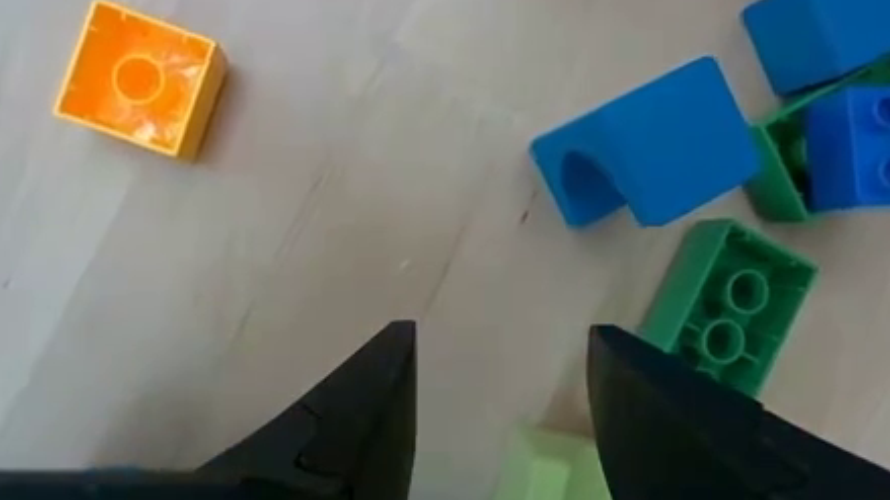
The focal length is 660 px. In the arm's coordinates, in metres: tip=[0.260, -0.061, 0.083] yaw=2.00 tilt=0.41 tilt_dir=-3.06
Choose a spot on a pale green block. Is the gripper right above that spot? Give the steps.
Pale green block: at (558, 490)
Spot straight below the gripper: (417, 313)
Gap right in the image: about 0.035 m
Gap up in the image: about -0.046 m
Image right, in the arm's axes = (cos(yaw), sin(yaw)) = (cos(2.00), sin(2.00)) = (-0.416, 0.909)
Image up, in the arm's axes = (-sin(yaw), cos(yaw)) = (-0.909, -0.416)
Move = gap right * image right + gap up * image up = 0.035 * (-0.416, 0.909) + (-0.046) * (-0.909, -0.416) = (0.027, 0.051) m
Target = tip + move = (0.260, -0.061) + (0.027, 0.051) = (0.287, -0.010) m
Length of the move = sqrt(0.027^2 + 0.051^2) = 0.058 m
Lined up (within 0.02 m)? 0.058 >= 0.02, so no
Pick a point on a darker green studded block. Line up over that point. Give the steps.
Darker green studded block: at (726, 292)
Spot straight below the gripper: (417, 313)
Gap right in the image: about 0.087 m
Gap up in the image: about 0.007 m
Image right, in the arm's axes = (cos(yaw), sin(yaw)) = (cos(2.00), sin(2.00)) = (-0.416, 0.909)
Image up, in the arm's axes = (-sin(yaw), cos(yaw)) = (-0.909, -0.416)
Move = gap right * image right + gap up * image up = 0.087 * (-0.416, 0.909) + 0.007 * (-0.909, -0.416) = (-0.043, 0.076) m
Target = tip + move = (0.260, -0.061) + (-0.043, 0.076) = (0.217, 0.015) m
Length of the move = sqrt((-0.043)^2 + 0.076^2) = 0.087 m
Lined up before the move (within 0.02 m)? 0.087 >= 0.02, so no
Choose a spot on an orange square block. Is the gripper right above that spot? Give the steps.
Orange square block: at (136, 75)
Spot straight below the gripper: (417, 313)
Gap right in the image: about -0.075 m
Gap up in the image: about 0.064 m
Image right, in the arm's axes = (cos(yaw), sin(yaw)) = (cos(2.00), sin(2.00)) = (-0.416, 0.909)
Image up, in the arm's axes = (-sin(yaw), cos(yaw)) = (-0.909, -0.416)
Move = gap right * image right + gap up * image up = -0.075 * (-0.416, 0.909) + 0.064 * (-0.909, -0.416) = (-0.027, -0.095) m
Target = tip + move = (0.260, -0.061) + (-0.027, -0.095) = (0.233, -0.156) m
Length of the move = sqrt((-0.027)^2 + (-0.095)^2) = 0.099 m
Lined up (within 0.02 m)? 0.099 >= 0.02, so no
